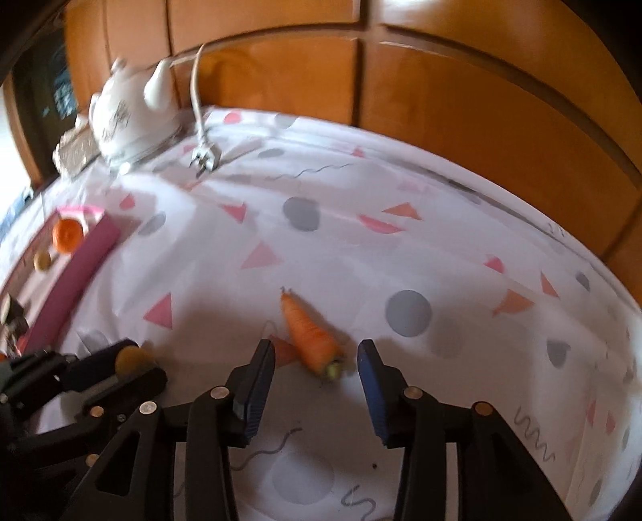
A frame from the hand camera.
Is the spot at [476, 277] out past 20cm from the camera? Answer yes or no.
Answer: No
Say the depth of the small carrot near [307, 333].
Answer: 12.7cm
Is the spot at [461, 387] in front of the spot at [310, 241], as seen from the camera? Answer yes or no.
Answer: Yes
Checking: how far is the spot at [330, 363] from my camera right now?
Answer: 11.8cm
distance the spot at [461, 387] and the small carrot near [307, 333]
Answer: 9.8cm
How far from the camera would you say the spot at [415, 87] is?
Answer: 18.5cm
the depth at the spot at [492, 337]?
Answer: 13.1cm
